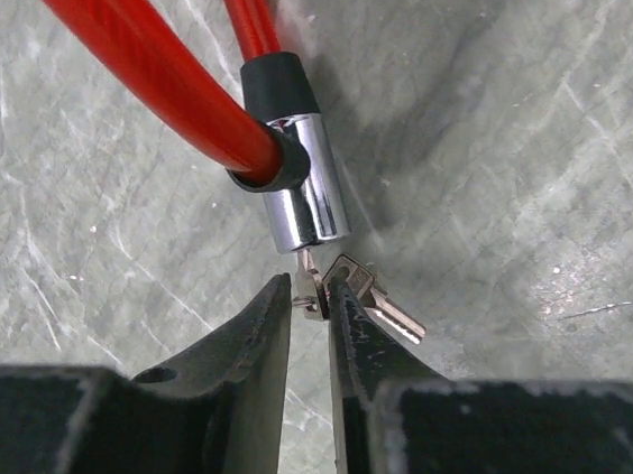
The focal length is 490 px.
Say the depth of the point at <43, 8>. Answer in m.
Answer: Depth: 0.189 m.
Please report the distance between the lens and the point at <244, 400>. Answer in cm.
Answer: Somewhere near 7.1 cm.
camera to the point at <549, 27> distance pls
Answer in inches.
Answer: Roughly 5.4 in from the viewpoint.
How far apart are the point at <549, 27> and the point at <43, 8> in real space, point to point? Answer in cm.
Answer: Looks like 18.4 cm.
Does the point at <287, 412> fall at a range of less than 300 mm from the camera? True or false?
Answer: True.
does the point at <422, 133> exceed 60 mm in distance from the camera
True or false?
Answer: True.
